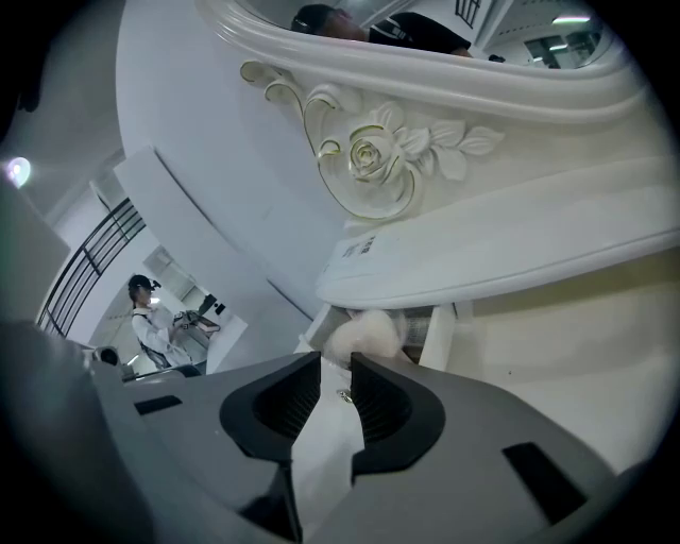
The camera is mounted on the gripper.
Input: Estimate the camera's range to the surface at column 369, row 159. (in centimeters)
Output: 15.4cm
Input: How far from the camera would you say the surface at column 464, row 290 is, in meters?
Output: 0.090m
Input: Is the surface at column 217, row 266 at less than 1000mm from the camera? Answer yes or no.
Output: yes
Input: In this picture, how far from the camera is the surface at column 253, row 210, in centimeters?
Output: 42.8cm
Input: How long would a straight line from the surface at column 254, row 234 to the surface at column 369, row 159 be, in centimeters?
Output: 50.3cm
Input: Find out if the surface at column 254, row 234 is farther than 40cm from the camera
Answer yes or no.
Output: yes
